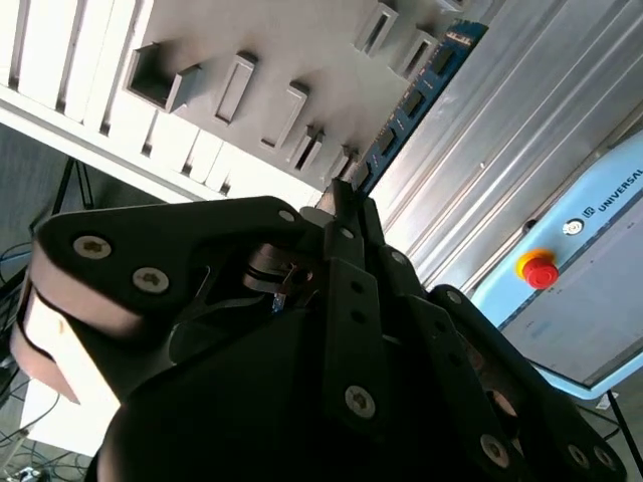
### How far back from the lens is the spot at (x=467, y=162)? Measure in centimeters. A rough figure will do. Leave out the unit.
36

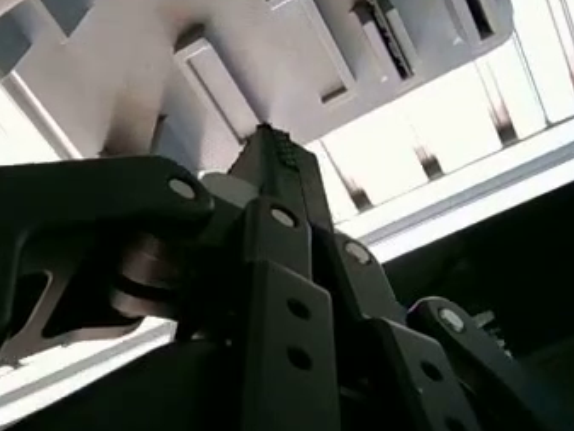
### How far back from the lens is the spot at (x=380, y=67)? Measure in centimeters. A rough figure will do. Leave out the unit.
31

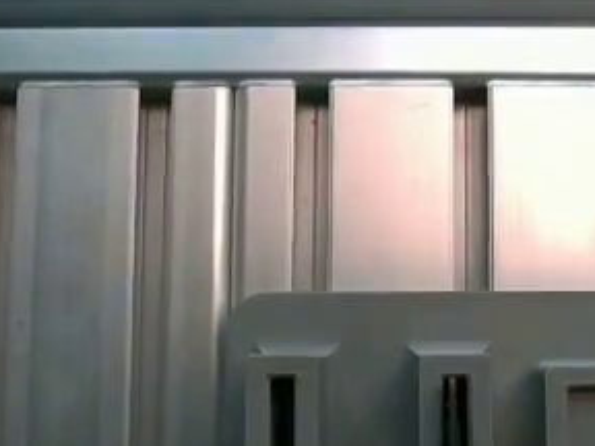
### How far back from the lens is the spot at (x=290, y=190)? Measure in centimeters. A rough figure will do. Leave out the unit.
20

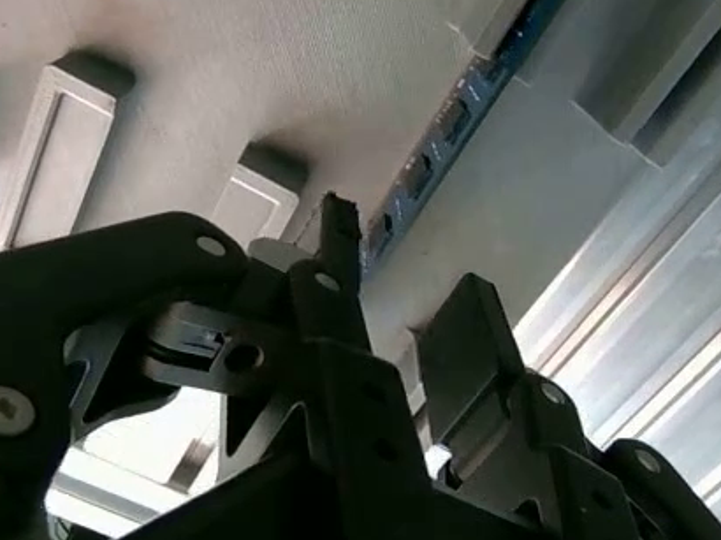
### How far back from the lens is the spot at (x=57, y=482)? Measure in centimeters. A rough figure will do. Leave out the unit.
24

